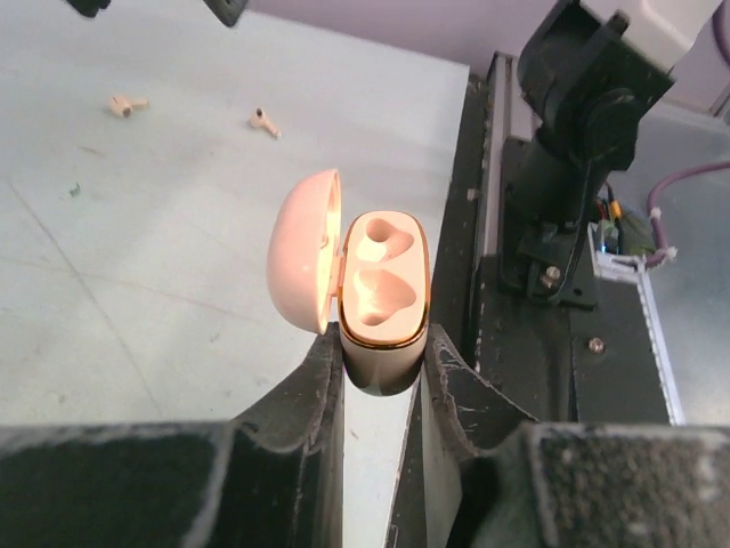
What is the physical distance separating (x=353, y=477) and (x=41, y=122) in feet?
1.173

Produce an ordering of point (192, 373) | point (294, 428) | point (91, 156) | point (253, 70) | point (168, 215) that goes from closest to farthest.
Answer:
point (294, 428), point (192, 373), point (168, 215), point (91, 156), point (253, 70)

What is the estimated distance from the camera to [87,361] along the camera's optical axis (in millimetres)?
261

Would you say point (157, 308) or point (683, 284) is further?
point (683, 284)

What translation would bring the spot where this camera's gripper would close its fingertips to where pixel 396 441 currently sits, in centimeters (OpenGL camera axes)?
(0.8, -6.8, -10.3)

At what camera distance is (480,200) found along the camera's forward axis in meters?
0.415

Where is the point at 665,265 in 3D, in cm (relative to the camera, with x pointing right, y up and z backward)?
(23.9, 0.7, -37.2)

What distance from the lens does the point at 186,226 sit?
0.336 metres

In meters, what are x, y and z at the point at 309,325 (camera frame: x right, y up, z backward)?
(-0.013, -0.012, -0.115)

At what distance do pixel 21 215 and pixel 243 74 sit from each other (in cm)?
24.5

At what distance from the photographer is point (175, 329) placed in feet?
0.919

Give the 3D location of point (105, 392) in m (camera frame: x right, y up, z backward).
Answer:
(-0.128, -0.059, -0.251)

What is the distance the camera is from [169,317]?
0.936 feet

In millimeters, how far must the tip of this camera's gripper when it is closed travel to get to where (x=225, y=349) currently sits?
154

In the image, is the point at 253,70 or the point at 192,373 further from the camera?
the point at 253,70

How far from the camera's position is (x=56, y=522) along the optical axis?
0.032 meters

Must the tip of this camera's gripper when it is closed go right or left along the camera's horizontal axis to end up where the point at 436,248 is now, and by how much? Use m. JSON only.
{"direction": "right", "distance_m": 0.044}

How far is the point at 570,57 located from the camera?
0.934 feet

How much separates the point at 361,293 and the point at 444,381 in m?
0.033

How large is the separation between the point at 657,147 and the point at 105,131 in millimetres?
530

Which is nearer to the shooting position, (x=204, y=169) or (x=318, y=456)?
(x=318, y=456)

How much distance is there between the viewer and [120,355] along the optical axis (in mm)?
265

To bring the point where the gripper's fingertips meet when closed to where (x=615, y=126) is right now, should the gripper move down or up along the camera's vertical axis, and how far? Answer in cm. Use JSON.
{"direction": "up", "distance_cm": 10.6}

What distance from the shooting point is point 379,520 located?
0.736 ft

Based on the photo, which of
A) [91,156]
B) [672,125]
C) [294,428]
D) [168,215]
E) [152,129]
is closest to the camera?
[294,428]

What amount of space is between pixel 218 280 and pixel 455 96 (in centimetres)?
34.6

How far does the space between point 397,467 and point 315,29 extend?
522mm
